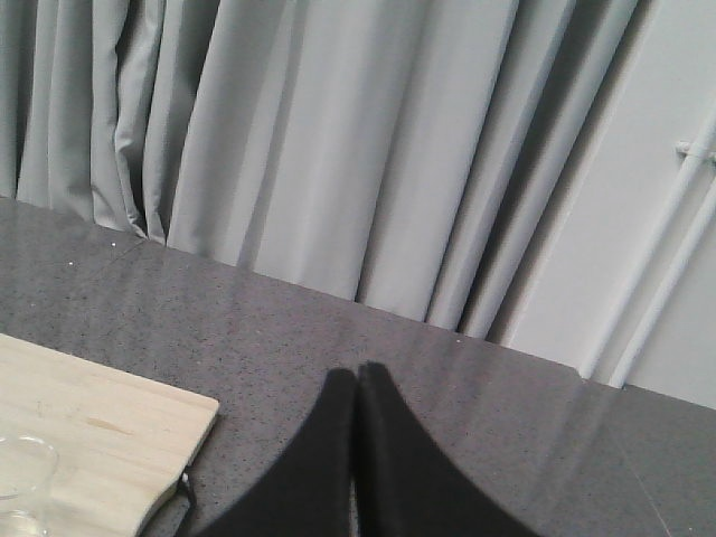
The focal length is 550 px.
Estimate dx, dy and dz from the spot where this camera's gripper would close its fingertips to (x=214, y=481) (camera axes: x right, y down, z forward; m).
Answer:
(-0.119, 0.148, 0.323)

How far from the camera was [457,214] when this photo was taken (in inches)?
30.80

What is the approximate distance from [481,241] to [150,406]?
49.8cm

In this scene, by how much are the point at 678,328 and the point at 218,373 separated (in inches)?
25.37

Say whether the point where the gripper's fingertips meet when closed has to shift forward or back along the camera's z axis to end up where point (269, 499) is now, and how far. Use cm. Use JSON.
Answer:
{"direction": "back", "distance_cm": 4.8}

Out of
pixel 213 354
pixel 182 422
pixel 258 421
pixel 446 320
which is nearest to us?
pixel 182 422

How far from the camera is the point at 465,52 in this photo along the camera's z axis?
0.706m

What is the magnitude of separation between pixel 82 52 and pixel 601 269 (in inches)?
30.11

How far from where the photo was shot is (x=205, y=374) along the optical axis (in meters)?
0.563

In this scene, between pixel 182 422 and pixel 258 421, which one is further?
pixel 258 421

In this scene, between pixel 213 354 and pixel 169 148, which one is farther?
pixel 169 148

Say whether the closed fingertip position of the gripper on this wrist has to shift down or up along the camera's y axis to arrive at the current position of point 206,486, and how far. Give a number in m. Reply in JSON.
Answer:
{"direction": "down", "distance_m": 0.149}

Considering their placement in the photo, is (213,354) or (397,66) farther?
(397,66)

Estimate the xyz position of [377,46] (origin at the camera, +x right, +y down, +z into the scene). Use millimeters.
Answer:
(20, -265, 695)

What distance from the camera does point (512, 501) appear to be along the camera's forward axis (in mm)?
522

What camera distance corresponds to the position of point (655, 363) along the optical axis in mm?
817

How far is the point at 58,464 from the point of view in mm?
392

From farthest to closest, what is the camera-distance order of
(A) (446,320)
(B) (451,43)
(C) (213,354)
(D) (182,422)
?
(A) (446,320) > (B) (451,43) > (C) (213,354) > (D) (182,422)

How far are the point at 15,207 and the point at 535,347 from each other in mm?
782

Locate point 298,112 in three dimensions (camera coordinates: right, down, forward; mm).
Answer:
(-89, -202, 769)

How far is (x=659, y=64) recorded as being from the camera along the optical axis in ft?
2.264

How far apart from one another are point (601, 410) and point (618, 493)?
6.72 inches

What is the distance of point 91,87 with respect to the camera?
756 mm

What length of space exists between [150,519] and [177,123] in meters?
0.520

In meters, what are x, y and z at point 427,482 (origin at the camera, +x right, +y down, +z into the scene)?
(0.009, 0.030, 0.073)

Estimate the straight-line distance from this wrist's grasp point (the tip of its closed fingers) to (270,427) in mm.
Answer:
429

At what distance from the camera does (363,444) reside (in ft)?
0.306
